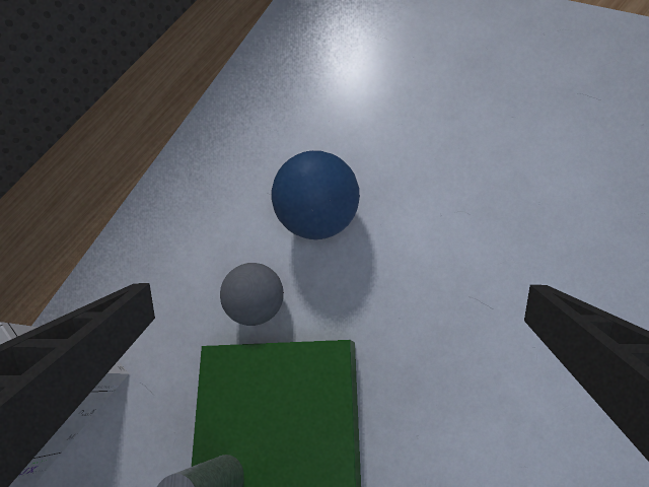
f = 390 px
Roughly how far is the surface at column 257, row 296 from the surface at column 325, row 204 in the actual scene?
7 cm
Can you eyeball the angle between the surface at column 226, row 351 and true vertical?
90 deg
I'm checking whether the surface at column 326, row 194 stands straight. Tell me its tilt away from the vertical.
54 deg
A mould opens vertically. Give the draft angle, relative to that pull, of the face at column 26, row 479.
0 deg
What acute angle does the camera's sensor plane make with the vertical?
67 deg
